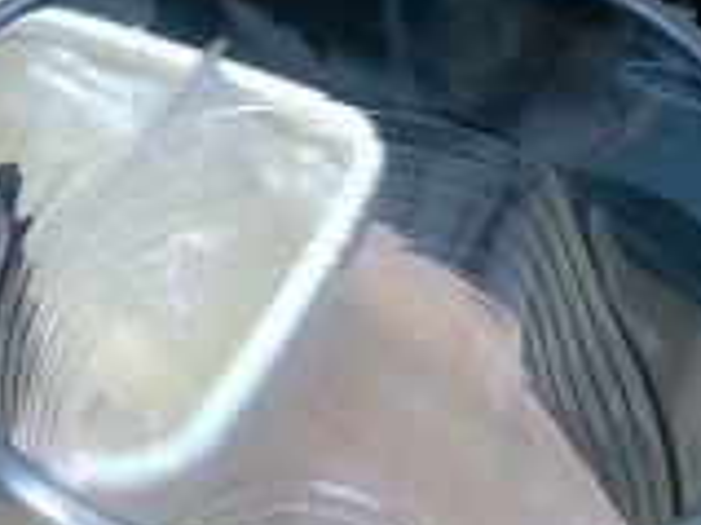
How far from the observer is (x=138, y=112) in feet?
0.44

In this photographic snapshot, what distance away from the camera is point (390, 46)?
14.0 centimetres

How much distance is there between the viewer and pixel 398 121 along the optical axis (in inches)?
5.87

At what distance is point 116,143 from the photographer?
133mm

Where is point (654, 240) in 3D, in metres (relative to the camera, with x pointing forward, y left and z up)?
(0.109, -0.032, 0.003)

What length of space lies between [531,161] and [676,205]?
0.112ft

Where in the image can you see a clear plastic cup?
(354, 333)

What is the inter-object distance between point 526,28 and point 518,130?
1.6 cm

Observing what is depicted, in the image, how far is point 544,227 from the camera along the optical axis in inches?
5.43

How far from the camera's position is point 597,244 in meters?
0.12

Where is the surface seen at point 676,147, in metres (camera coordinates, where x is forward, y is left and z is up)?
(0.106, -0.033, 0.012)

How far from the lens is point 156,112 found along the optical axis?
5.36 inches

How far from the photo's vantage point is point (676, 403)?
10.1 cm
